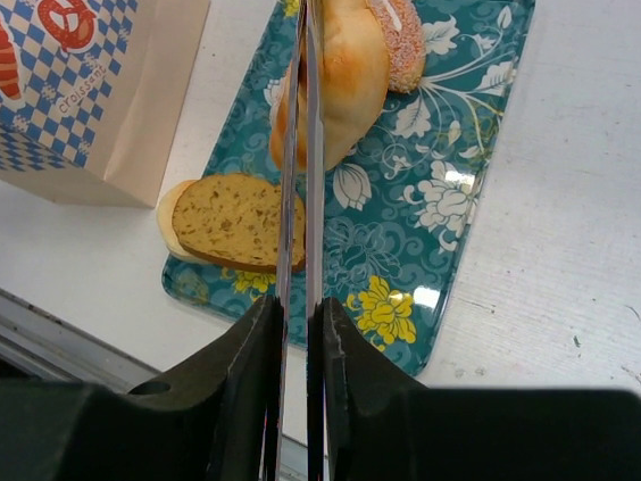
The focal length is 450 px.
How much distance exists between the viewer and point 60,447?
0.123ft

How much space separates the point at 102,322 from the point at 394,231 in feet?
1.033

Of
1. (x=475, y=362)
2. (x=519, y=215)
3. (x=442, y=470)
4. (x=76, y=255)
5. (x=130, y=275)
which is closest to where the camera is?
(x=442, y=470)

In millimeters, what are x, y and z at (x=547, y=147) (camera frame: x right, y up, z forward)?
(192, 79, 379)

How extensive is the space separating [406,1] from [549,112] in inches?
6.31

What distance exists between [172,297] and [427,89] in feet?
1.050

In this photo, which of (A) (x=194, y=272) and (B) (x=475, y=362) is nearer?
(B) (x=475, y=362)

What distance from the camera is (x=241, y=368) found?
0.088m

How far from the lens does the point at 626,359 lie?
31.4 centimetres

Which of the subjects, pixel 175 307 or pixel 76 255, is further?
pixel 76 255

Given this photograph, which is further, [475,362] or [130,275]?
[130,275]

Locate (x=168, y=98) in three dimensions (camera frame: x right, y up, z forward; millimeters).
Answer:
(-167, 156, 492)

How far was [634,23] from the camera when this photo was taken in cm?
39.0

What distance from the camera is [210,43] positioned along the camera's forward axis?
0.535 metres

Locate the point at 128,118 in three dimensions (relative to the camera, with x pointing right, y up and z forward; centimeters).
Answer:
(-18.8, 11.9, 43.8)

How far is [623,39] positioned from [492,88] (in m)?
0.113

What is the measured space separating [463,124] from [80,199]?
1.345ft

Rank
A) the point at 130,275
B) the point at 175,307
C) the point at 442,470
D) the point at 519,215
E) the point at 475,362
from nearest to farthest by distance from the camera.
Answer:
the point at 442,470
the point at 475,362
the point at 519,215
the point at 175,307
the point at 130,275

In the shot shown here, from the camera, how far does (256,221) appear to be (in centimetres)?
38.1

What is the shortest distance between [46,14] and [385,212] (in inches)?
12.40

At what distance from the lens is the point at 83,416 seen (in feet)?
0.130

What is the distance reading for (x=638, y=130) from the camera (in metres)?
0.362

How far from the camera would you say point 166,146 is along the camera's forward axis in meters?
0.497
